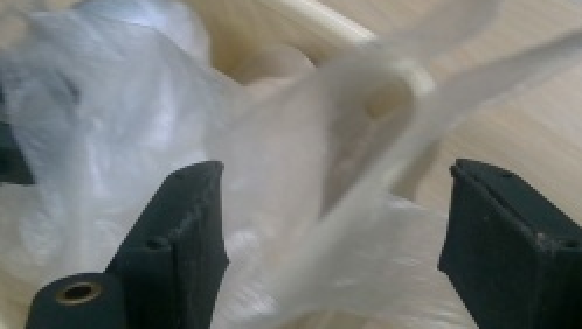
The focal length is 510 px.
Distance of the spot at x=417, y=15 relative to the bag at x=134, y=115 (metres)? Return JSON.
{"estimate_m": 0.298}
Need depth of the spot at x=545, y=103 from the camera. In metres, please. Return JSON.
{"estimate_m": 0.338}
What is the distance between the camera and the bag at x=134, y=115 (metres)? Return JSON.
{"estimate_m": 0.159}
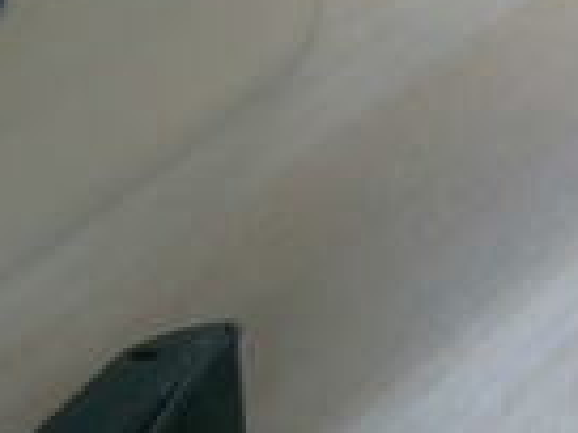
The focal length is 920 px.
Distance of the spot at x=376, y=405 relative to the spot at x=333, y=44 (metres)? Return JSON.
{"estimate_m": 0.066}
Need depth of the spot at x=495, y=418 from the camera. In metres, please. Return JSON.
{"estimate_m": 0.119}
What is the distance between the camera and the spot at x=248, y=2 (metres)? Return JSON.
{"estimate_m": 0.140}
